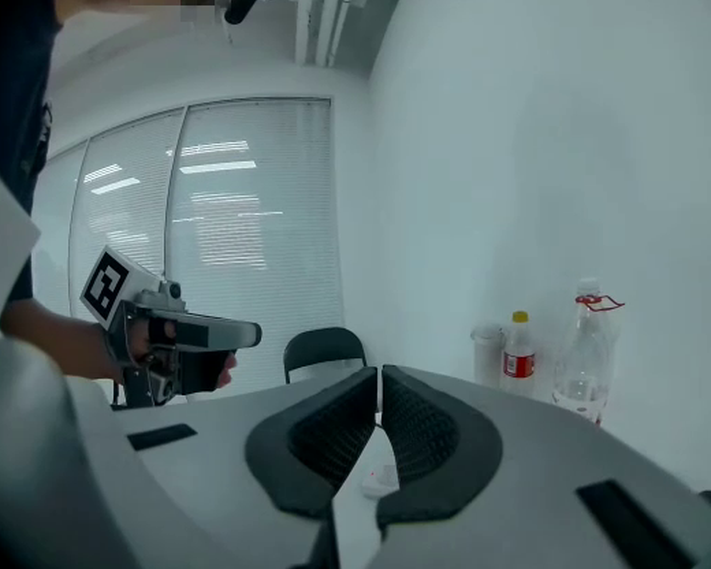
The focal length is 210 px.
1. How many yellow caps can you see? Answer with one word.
One
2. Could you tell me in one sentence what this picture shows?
A dark two-fingered gripper reaches over a grey-white surface in a pale room, with some containers on the right and a person holding a device with a black-and-white marker on the left.
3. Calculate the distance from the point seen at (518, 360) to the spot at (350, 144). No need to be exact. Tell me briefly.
About 1.5 metres.
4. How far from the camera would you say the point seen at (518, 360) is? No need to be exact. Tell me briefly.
Roughly 0.3 metres from the viewpoint.
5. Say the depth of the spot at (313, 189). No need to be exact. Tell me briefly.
About 1.2 metres from the camera.
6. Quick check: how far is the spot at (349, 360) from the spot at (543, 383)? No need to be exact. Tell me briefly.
Roughly 1.1 metres.
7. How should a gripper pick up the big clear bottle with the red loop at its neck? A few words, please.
Gently around the body, kept upright.
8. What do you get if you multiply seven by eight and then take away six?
Seven times eight is 56, and taking away six leaves 50.
